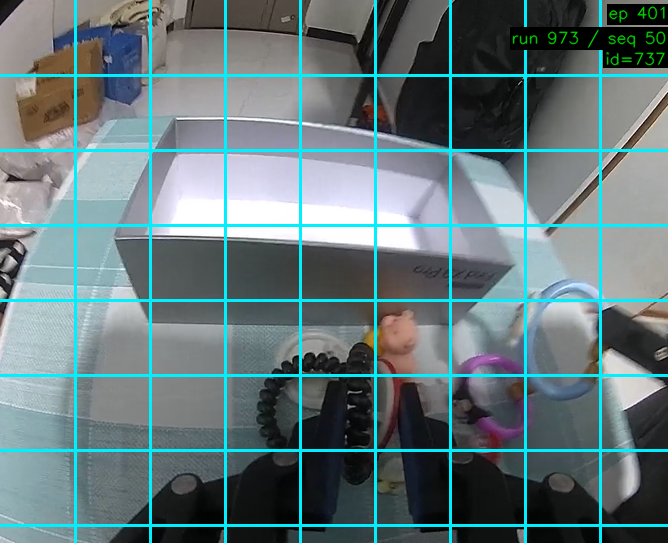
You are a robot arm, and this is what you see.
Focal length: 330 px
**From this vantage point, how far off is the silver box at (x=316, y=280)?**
The silver box at (x=316, y=280) sits about 14.4 cm away.

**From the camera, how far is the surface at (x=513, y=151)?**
That's 46.4 cm.

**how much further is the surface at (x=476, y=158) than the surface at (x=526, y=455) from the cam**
20.5 cm behind.

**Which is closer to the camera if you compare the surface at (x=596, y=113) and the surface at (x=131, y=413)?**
Pretty sure it's the surface at (x=131, y=413).

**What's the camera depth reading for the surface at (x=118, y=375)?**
The depth is 13.2 cm.

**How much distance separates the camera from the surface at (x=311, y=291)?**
That's 15.1 cm.

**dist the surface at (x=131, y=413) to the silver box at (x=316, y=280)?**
About 10.8 cm, straight-line.

